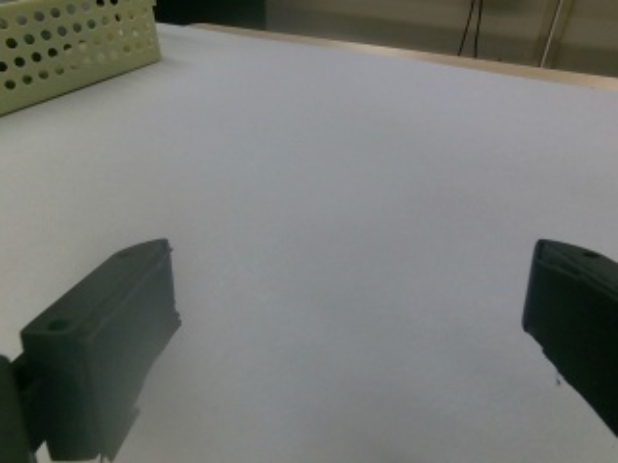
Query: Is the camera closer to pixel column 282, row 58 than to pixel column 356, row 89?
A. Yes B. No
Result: B
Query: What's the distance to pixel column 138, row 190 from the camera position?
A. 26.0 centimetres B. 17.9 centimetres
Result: A
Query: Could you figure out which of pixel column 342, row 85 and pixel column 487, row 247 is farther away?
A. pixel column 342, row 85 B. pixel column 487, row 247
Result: A
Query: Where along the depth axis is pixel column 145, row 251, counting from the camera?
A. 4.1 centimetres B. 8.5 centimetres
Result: B
